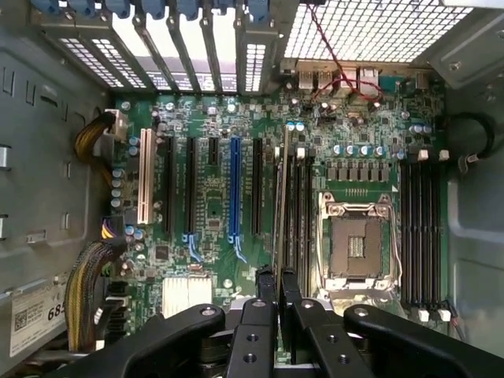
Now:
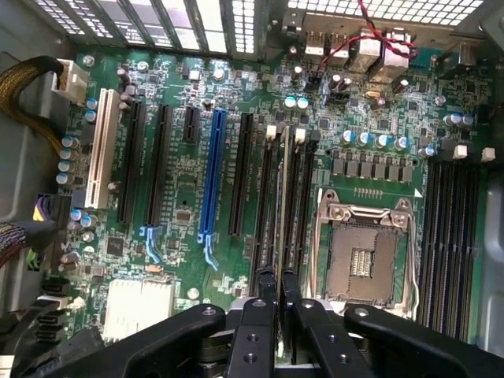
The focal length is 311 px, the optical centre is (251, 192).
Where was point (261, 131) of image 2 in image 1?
[269, 151]
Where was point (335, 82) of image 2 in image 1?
[324, 108]
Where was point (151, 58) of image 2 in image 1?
[176, 99]
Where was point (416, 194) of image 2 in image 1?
[393, 190]
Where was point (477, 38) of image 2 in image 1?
[427, 69]
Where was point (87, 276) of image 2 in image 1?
[142, 277]
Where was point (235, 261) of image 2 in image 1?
[258, 255]
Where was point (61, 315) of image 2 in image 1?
[125, 310]
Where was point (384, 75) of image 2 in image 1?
[361, 99]
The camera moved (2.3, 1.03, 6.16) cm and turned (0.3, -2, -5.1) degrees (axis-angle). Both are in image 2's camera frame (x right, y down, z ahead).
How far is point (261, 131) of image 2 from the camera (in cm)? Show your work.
Match in image 1: (269, 151)
Lens distortion: small
With the camera's turn undone = (269, 151) rotated by (-0.3, 2, 5.1) degrees = (283, 155)
Disparity in y = 155 - 131 = 24 px
Pixels from centre = 155 - 192 = -37 px
Depth = (focal length * move down - pixels from centre * move ahead) / disparity = (311 * 1.03 - (-37) * 6.16) / 24 = (320.33 - (-227.92)) / 24 = 548.25 / 24 = 22.8 cm
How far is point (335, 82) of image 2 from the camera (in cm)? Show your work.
Match in image 1: (324, 108)
Lens distortion: small
With the camera's turn undone = (324, 108) rotated by (-0.3, 2, 5.1) degrees = (343, 116)
Disparity in y = 116 - 82 = 34 px
Pixels from centre = 116 - 192 = -76 px
Depth = (focal length * move down - pixels from centre * move ahead) / disparity = (311 * 1.03 - (-76) * 6.16) / 34 = (320.33 - (-468.16)) / 34 = 788.49 / 34 = 23.2 cm
